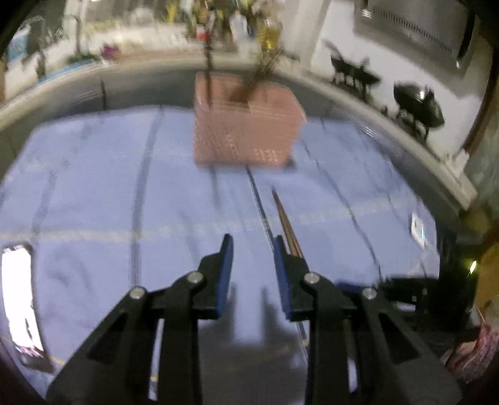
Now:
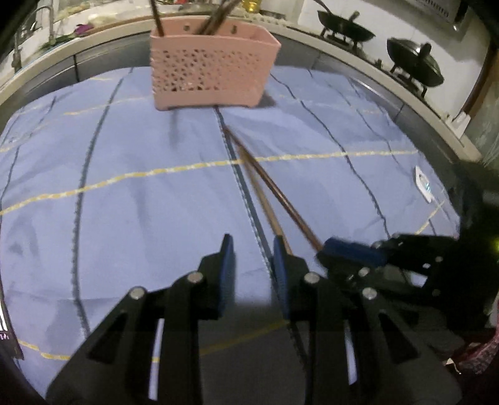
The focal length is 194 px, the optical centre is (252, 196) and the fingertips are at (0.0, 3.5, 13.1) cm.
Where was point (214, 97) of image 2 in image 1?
[247, 160]
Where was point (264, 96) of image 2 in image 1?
[287, 159]
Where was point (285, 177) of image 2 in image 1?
[302, 233]
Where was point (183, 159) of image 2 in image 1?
[223, 217]
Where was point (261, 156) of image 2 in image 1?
[285, 215]
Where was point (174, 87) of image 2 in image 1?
[215, 151]
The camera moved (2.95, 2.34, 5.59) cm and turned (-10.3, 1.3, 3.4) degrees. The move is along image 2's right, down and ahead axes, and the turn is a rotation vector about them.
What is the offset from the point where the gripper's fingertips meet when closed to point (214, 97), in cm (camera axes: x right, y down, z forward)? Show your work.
Same point in image 1: (247, 160)
Lens distortion: too large to triangulate
Depth by eye ≈ 23.0 cm
Right of the camera ≈ -5.0 cm
Down from the camera ≈ -13.2 cm
From the fingertips = (right, down, depth) - fingertips = (-5.0, -13.2, 23.0) - (0.0, 3.5, 13.1) = (-5.0, -16.7, 9.9) cm
Between the fingers? no
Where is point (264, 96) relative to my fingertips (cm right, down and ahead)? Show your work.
Same point in image 1: (287, 159)
Lens distortion: too large to triangulate
Depth by eye ≈ 29.3 cm
Right of the camera ≈ 2.1 cm
Down from the camera ≈ -16.7 cm
From the fingertips = (right, down, depth) - fingertips = (2.1, -16.7, 29.3) - (0.0, 3.5, 13.1) = (2.1, -20.2, 16.2) cm
Between the fingers? no
